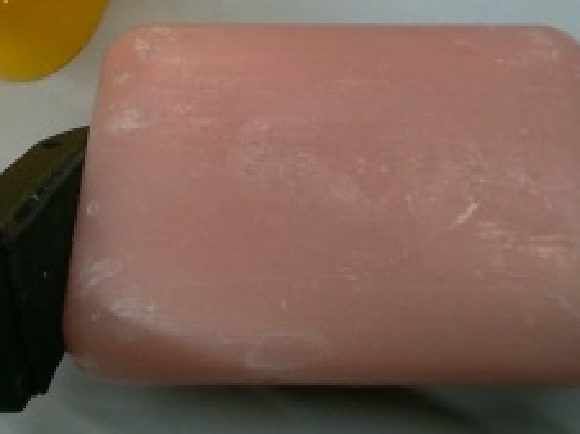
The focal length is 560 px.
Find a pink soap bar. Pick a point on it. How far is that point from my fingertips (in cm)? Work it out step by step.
Where the fingertips would meet: pixel (335, 181), depth ≈ 11.2 cm
Pink soap bar: pixel (355, 227), depth ≈ 6.6 cm
Forward = object depth - fingertip depth = 6.6 - 11.2 = -4.6 cm
Right of the fingertips ≈ -0.1 cm
Down from the fingertips ≈ 0.2 cm
Straight-line distance = sqrt(forward^2 + right^2 + down^2) = sqrt((-4.6)^2 + (-0.1)^2 + 0.2^2) = 4.6 cm
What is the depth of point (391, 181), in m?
0.069
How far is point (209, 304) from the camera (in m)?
0.063
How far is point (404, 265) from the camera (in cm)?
6.4
